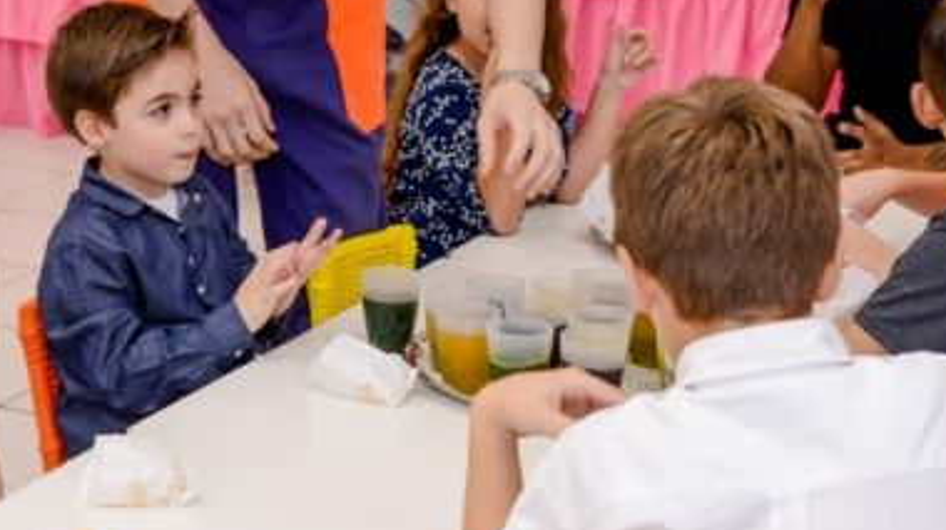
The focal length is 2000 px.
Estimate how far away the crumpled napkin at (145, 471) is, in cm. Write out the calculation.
Endpoints: (80, 480), (193, 481)
True size ≈ 10.9 cm
Size in the image = sqrt((193 - 80)^2 + (481 - 480)^2) = 113 px
Distance = focal length * true size / size in the image = 2000 * 10.9 / 113 = 192.9 cm
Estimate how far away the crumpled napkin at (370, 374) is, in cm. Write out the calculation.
Endpoints: (317, 355), (412, 391)
True size ≈ 11.5 cm
Size in the image = sqrt((412 - 317)^2 + (391 - 355)^2) = 102 px
Distance = focal length * true size / size in the image = 2000 * 11.5 / 102 = 225.5 cm
